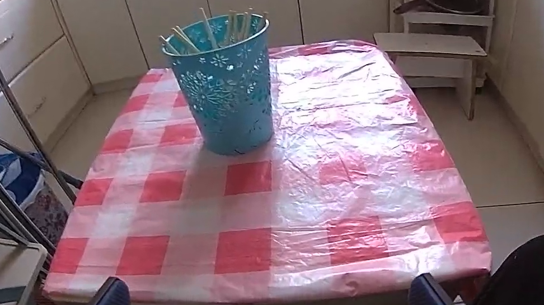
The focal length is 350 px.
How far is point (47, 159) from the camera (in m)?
0.698
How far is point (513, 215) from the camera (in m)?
0.778
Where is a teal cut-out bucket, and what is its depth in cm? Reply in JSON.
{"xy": [224, 90], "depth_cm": 38.0}
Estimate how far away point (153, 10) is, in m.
1.296
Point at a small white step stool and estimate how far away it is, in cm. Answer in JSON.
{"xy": [436, 62], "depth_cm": 98.2}
